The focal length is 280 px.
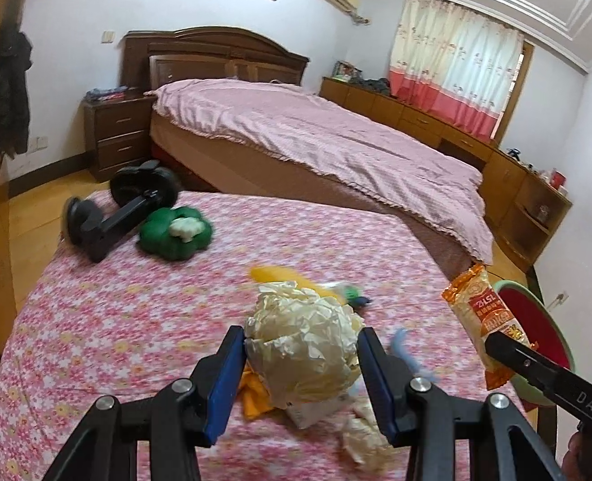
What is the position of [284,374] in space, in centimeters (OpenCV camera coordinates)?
(-0.4, 4.9, 9.3)

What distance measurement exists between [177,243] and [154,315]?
0.090m

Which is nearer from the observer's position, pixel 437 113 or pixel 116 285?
pixel 116 285

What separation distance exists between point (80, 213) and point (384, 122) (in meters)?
3.298

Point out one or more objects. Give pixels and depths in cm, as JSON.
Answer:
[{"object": "crumpled cream paper ball", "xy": [304, 346], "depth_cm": 9.2}]

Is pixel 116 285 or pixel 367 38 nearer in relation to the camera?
pixel 116 285

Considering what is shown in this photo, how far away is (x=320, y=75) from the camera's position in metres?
3.125

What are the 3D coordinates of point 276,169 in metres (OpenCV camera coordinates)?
(-0.079, -0.281, 1.061)

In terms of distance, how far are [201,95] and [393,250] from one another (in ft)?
5.234

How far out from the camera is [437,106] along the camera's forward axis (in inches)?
109.31

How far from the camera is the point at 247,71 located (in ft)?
7.031

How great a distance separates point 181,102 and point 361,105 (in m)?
2.370

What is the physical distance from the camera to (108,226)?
26.0cm

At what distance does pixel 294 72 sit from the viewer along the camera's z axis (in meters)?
2.665

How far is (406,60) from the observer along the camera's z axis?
2.675 metres

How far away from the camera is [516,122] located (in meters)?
2.241

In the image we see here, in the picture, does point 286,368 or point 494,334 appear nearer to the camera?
point 286,368

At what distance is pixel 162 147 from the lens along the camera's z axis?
1484 millimetres
